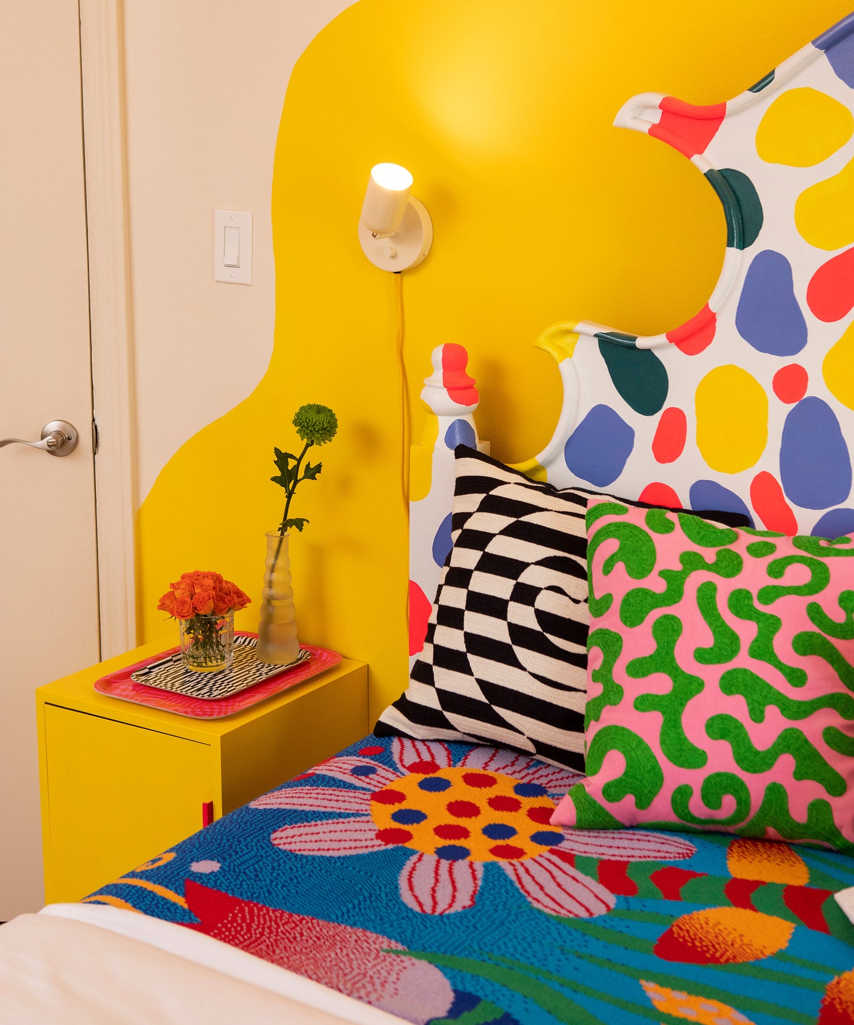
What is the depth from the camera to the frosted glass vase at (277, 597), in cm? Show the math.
Edge pixels: (278, 531), (277, 664)
True size across the view ≈ 24.4 cm
Size in the image = √((278 − 277)² + (664 − 531)²) = 133 px
Focal length ≈ 920 px
Distance = focal length × true size ÷ size in the image = 920 × 24.4 ÷ 133 = 168.8 cm
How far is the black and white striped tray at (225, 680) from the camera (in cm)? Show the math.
Edge pixels: (131, 678), (310, 654)
True size across the view ≈ 32.2 cm
Size in the image = √((310 − 131)² + (678 − 654)²) = 181 px
Distance = focal length × true size ÷ size in the image = 920 × 32.2 ÷ 181 = 163.7 cm
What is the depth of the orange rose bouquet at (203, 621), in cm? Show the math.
Edge pixels: (203, 571), (204, 672)
True size across the view ≈ 17.6 cm
Size in the image = √((204 − 203)² + (672 − 571)²) = 101 px
Distance = focal length × true size ÷ size in the image = 920 × 17.6 ÷ 101 = 160.3 cm
